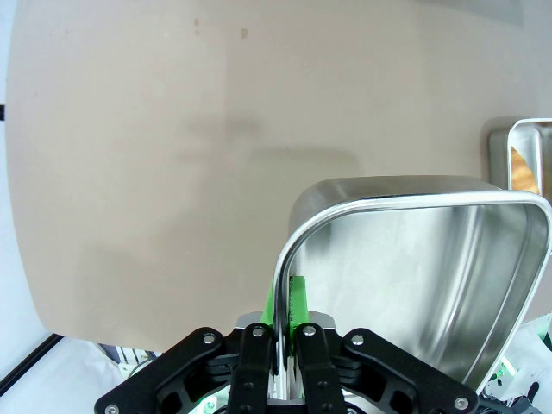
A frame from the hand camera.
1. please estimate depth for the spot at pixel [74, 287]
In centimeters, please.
37.8 cm
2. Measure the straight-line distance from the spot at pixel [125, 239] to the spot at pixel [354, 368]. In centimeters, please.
34.1 cm
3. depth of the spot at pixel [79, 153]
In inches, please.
13.3 in
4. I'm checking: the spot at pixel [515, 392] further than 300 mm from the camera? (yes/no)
Yes
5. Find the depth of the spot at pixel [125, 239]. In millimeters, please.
360 mm
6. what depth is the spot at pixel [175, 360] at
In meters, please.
0.092 m
